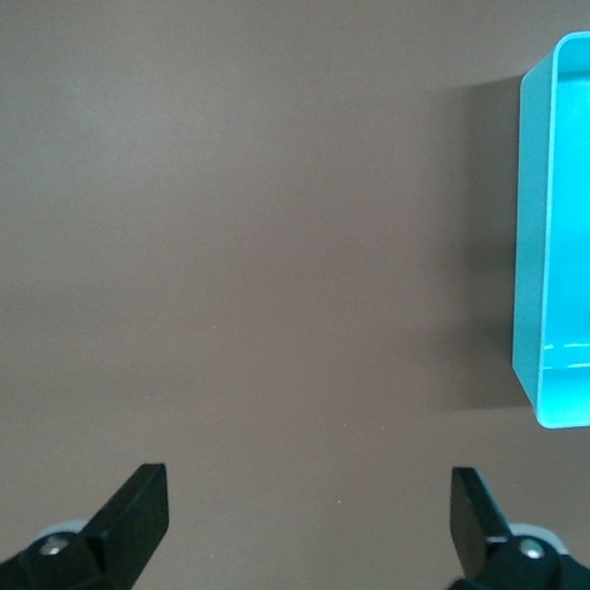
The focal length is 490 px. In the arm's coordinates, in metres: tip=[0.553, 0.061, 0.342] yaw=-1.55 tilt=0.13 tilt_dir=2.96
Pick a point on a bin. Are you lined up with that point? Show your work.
Bin: pixel (529, 250)
Going straight down, the gripper lands at: (340, 277)
Offset right in the picture ≈ 0.178 m
Offset up in the picture ≈ 0.031 m
Picture right, in the arm's axes = (cos(yaw), sin(yaw)) = (cos(-1.55), sin(-1.55)) = (0.021, -1.000)
Picture up, in the arm's axes = (-sin(yaw), cos(yaw)) = (1.000, 0.021)
Move = offset right × picture right + offset up × picture up = 0.178 × (0.021, -1.000) + 0.031 × (1.000, 0.021) = (0.035, -0.177) m
Goal = tip + move = (0.553, 0.061) + (0.035, -0.177) = (0.588, -0.116) m
Length of the move = √(0.035² + (-0.177)²) = 0.180 m
Lined up (within 0.02 m)? 0.180 ≥ 0.02, so no
